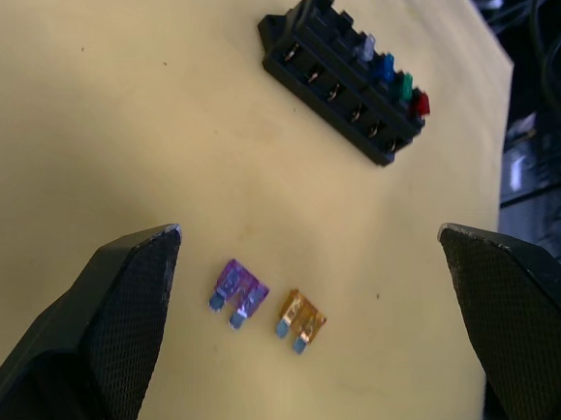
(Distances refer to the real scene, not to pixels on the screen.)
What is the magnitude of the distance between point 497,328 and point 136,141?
11.9 centimetres

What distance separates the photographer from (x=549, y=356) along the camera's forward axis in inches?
2.50

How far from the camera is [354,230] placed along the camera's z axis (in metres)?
0.19

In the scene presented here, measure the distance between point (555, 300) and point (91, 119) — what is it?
133mm

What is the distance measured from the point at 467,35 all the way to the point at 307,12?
0.35m

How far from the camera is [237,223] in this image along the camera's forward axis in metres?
0.15

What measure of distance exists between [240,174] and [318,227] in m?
0.04

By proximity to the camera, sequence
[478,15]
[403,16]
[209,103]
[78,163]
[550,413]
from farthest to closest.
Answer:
[478,15] > [403,16] > [209,103] > [78,163] > [550,413]

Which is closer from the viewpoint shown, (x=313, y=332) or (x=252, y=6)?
(x=313, y=332)

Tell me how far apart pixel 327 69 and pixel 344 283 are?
10.2cm

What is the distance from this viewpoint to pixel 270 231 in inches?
6.07

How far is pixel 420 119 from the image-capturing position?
0.20m

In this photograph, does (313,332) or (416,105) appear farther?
(416,105)

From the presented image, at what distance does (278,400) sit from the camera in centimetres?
12.8

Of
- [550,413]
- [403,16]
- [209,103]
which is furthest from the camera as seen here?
[403,16]

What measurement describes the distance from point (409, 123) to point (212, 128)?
106 mm

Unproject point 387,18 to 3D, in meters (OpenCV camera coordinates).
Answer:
(0.087, -0.157, 0.311)

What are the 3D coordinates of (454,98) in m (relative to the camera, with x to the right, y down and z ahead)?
(0.155, -0.100, 0.340)

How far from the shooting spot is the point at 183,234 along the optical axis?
130 mm

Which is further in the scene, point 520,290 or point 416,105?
point 416,105

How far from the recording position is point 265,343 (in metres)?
0.13

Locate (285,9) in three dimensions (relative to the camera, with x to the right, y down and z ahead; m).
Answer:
(0.003, -0.120, 0.226)

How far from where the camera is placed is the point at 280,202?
0.536 feet
